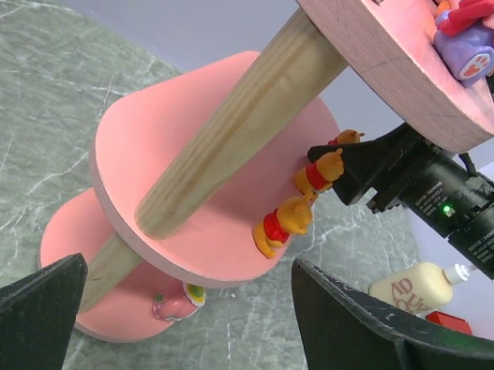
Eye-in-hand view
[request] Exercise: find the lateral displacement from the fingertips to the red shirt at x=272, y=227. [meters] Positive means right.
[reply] 0.057
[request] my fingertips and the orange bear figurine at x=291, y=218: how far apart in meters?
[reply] 0.134
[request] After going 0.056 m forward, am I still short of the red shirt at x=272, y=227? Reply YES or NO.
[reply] YES
